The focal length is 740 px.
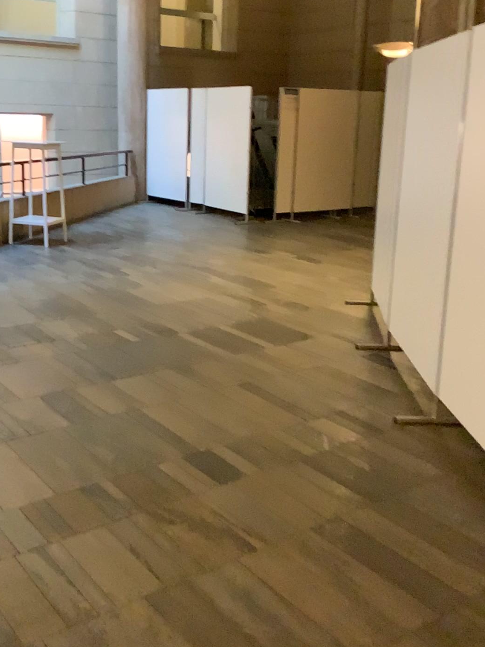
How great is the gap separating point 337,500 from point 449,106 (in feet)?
6.38

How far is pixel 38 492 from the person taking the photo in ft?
9.88

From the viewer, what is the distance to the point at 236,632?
229cm

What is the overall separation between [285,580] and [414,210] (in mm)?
2438

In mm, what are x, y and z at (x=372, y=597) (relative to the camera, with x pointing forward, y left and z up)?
(2482, -423, -890)

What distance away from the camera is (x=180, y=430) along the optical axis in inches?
144

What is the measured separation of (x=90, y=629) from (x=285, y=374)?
2.41 meters

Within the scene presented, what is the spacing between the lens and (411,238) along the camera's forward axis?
4371 millimetres

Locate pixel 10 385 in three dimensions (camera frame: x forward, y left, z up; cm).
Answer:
(415, 131, -35)

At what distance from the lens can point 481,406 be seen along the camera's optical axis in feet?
10.7

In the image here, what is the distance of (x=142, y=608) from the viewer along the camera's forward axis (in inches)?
93.3

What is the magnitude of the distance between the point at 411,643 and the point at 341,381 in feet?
7.32

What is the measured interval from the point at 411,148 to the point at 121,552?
292 cm

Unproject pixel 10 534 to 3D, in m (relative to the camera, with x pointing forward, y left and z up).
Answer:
(2.71, 0.85, -0.77)

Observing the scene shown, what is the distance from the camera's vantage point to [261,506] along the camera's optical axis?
3.00m

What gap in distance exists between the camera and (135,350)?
4768 millimetres

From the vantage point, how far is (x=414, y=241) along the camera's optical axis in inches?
168
